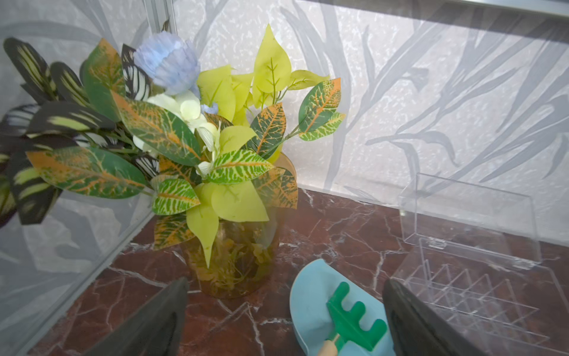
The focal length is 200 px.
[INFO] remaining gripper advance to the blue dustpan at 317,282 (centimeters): 15.1
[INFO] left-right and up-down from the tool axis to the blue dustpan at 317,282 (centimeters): 5.4 to the right and 19.6 down
